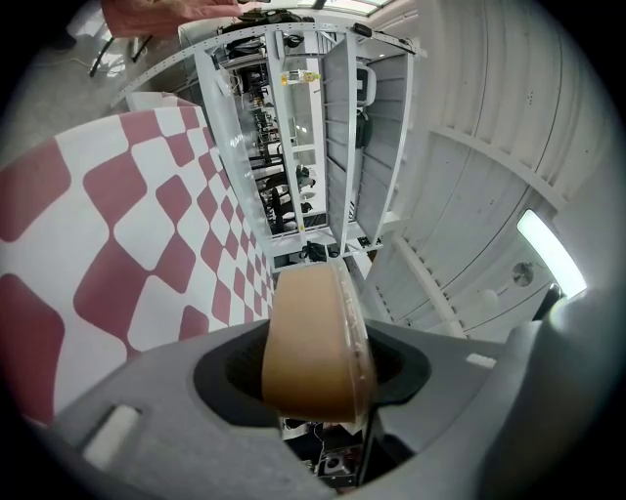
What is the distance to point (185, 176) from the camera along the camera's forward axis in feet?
0.746

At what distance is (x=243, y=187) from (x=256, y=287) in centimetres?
91.1

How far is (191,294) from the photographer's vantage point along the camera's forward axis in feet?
0.658

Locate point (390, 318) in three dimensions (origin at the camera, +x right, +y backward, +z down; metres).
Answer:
(2.247, -3.709, 2.064)

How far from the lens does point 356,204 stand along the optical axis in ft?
6.920

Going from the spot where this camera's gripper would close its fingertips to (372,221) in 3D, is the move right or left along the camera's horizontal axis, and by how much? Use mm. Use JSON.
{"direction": "right", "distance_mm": 747}

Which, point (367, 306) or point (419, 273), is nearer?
point (419, 273)

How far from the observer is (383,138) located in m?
1.108

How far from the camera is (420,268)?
226.9cm

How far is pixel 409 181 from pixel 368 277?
3.091 meters

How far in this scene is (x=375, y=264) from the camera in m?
3.719

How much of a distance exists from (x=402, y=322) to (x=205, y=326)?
4.243 metres

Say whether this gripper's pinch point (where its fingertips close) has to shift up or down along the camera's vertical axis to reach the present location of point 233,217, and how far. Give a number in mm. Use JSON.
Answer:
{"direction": "up", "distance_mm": 157}

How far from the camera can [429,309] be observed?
7.314ft

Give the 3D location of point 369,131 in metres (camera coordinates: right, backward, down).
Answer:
(0.480, -1.012, -0.991)

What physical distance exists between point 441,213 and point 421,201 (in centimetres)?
44.9

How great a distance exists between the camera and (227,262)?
36.2 cm

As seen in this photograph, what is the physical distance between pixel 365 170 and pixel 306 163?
723.6cm

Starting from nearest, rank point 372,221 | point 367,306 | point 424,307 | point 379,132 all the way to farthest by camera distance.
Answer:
point 379,132 → point 372,221 → point 424,307 → point 367,306

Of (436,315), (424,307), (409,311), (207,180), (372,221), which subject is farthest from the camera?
(409,311)

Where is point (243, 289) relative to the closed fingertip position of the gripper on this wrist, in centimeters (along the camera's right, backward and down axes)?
(-22.2, -30.8, 7.6)

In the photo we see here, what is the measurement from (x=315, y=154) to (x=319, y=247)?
744.1 centimetres

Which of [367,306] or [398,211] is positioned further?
[367,306]

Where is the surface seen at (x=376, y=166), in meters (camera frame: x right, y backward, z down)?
(0.675, -1.384, -0.868)

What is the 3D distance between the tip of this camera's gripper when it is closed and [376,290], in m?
4.839

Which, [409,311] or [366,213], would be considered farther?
[409,311]

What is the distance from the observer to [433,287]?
78.89 inches
